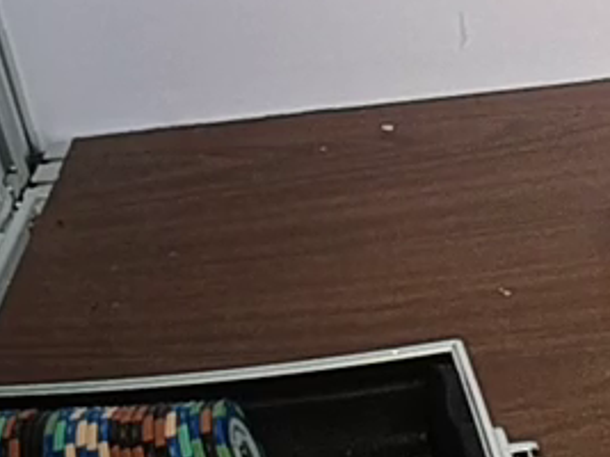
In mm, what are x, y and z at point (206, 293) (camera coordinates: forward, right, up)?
(344, -44, -29)

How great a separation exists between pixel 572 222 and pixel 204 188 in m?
0.194

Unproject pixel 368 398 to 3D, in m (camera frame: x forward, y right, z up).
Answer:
(0.254, 0.022, -0.057)

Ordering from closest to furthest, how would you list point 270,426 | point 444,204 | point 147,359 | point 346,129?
point 270,426 → point 147,359 → point 444,204 → point 346,129

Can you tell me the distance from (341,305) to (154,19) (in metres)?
0.234

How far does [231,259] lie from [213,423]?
0.470 ft

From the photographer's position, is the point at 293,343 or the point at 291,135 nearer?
the point at 293,343

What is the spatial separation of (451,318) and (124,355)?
0.136 meters

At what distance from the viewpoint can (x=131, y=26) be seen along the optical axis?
46.0 centimetres

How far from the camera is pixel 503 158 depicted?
407mm

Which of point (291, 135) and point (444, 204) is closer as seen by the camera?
point (444, 204)

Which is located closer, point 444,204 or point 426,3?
point 444,204

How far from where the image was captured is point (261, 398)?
0.842ft

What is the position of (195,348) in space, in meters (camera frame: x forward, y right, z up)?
(0.315, -0.045, -0.050)

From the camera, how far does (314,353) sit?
0.307 m

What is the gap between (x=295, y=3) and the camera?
455 mm

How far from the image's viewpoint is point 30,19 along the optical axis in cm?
45.5

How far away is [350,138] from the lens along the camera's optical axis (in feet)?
1.454

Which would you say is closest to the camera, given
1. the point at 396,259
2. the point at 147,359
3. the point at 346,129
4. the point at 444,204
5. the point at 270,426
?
the point at 270,426

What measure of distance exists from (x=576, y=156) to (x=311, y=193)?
0.146 meters

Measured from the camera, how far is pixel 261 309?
33.2 cm

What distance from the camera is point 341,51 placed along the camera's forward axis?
1.553 feet

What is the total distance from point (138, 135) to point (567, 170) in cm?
26.0
